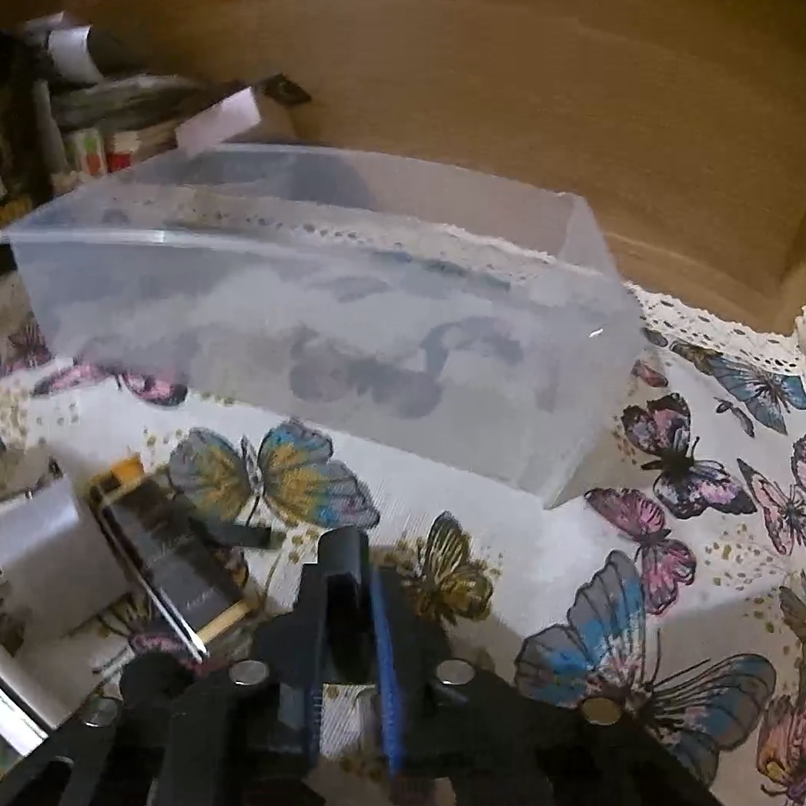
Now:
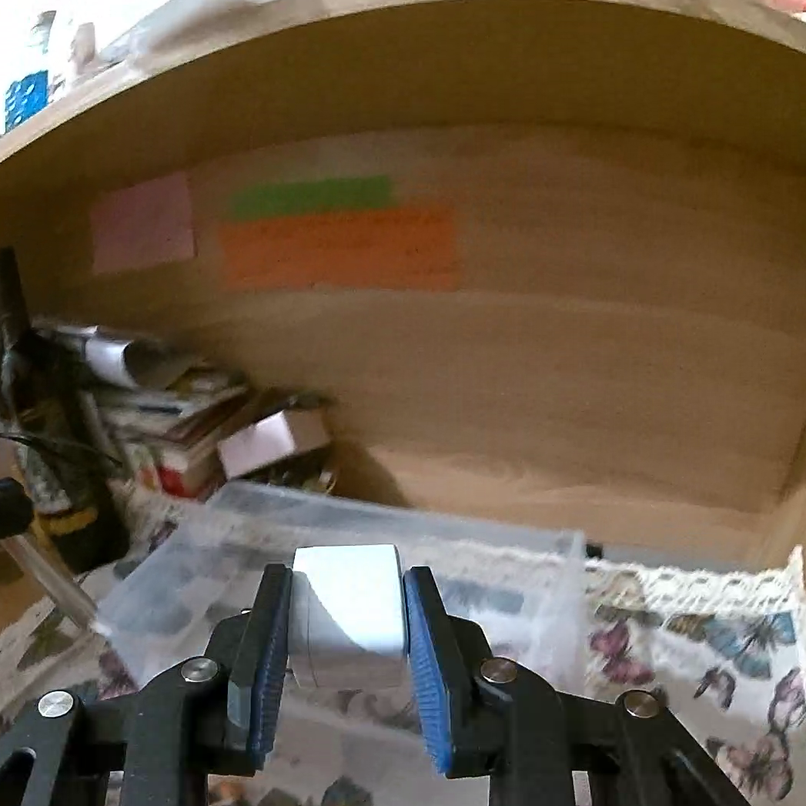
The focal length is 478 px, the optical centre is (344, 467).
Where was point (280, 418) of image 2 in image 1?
[249, 94]
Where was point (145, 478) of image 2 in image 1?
[91, 166]
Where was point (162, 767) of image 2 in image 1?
on the gripper
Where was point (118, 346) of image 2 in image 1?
[83, 29]
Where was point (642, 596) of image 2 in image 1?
[642, 315]
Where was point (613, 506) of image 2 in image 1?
[604, 237]
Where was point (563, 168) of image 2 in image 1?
out of view
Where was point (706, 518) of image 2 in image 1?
[702, 277]
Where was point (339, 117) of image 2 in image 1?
out of view
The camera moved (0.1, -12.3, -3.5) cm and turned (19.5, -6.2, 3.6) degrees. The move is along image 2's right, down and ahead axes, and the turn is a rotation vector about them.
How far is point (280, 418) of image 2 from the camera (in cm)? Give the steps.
In image 1: (249, 94)
Lens distortion: too large to triangulate
Depth by eye: about 37.3 cm
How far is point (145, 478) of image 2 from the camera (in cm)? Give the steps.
In image 1: (91, 166)
Lens distortion: too large to triangulate
Depth by eye: about 39.8 cm
